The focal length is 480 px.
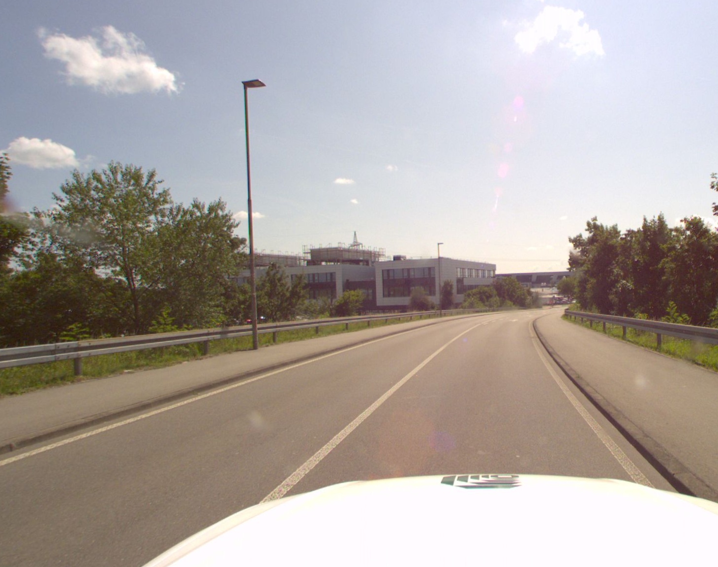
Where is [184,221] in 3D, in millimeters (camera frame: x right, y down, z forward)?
(-5220, -1928, 17142)

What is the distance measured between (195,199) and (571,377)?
47.5 feet

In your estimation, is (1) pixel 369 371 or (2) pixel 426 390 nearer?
(2) pixel 426 390

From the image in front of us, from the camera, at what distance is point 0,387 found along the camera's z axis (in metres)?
9.17

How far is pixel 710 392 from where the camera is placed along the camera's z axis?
18.8 feet

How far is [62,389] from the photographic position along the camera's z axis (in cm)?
961

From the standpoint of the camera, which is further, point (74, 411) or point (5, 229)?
point (5, 229)

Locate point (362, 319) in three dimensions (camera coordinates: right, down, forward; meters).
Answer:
(0.54, 2.05, 27.99)

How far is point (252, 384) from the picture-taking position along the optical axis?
9605 millimetres

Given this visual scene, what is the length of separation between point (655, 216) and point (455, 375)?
60.9 ft

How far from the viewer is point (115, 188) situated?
55.2 feet

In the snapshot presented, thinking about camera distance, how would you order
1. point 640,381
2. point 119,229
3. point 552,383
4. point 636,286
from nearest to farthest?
point 640,381 < point 552,383 < point 119,229 < point 636,286

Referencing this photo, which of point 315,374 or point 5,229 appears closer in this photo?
point 315,374

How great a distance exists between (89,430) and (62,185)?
1259 cm

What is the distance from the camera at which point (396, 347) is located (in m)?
16.4

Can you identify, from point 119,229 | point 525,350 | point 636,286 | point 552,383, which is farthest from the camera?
point 636,286

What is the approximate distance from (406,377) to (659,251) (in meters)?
17.9

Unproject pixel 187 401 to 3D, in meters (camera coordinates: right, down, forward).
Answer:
(-2.52, 1.83, 8.31)

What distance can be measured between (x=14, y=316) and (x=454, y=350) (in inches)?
488

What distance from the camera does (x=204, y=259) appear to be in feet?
61.0

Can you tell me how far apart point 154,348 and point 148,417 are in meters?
6.38

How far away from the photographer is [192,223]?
684 inches

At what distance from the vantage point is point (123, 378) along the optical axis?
10734mm
